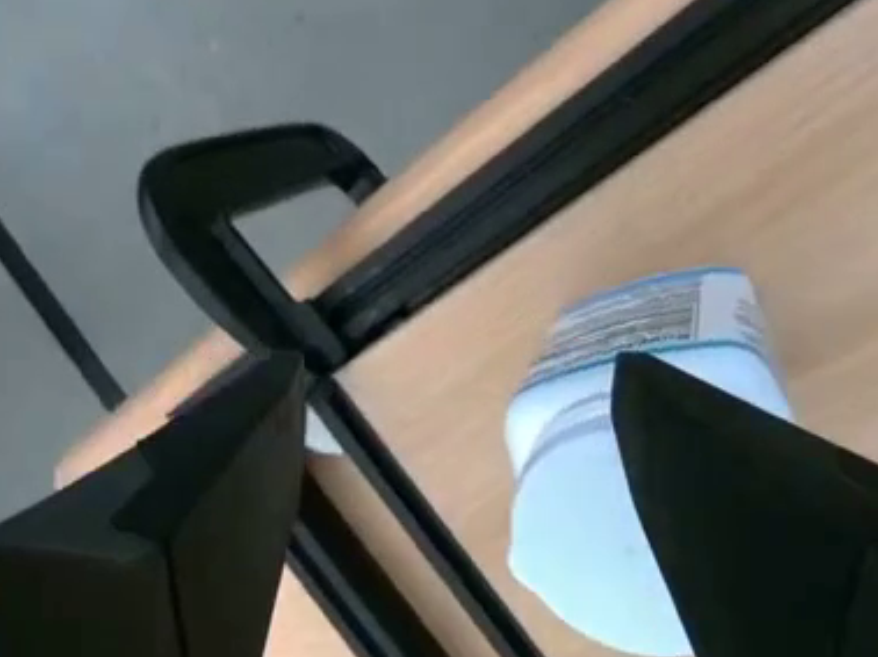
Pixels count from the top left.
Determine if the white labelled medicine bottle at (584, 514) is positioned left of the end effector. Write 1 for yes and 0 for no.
0

